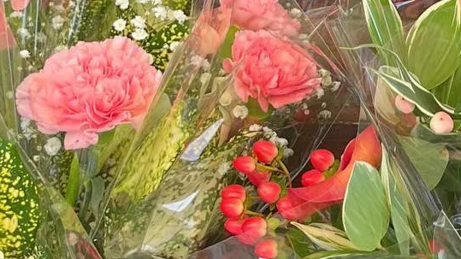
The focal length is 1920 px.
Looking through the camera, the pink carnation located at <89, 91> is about 87.0 cm away.
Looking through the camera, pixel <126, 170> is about 90.1 cm away.
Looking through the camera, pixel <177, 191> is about 89.1 cm away.
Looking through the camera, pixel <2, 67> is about 91.1 cm away.
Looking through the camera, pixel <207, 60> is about 90.9 cm away.
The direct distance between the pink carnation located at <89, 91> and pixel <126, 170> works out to 5.0 cm.
